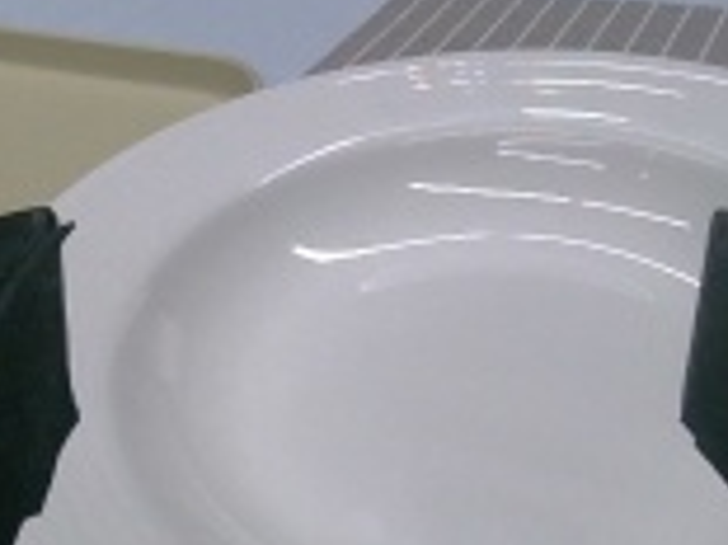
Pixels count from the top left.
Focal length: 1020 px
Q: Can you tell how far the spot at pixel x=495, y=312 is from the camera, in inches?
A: 9.5 in
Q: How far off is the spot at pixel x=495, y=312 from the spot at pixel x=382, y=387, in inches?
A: 1.4 in
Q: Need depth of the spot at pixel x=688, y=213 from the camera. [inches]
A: 9.6 in
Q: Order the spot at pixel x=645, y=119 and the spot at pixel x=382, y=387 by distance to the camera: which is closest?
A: the spot at pixel x=382, y=387
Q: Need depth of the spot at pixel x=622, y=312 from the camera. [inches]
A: 9.4 in
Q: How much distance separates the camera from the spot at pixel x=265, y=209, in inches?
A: 9.9 in
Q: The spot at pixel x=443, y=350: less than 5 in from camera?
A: nope
